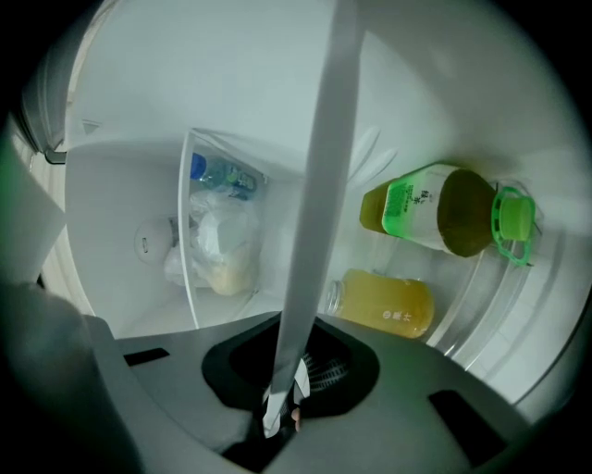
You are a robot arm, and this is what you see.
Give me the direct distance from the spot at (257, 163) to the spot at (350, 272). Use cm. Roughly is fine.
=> 27 cm
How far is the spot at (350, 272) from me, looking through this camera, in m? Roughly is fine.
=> 0.21 m
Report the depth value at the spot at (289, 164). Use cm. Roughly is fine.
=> 26 cm
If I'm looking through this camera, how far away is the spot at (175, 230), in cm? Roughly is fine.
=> 31 cm
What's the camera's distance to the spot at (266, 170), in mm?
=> 320 mm
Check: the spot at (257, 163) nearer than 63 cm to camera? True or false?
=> true
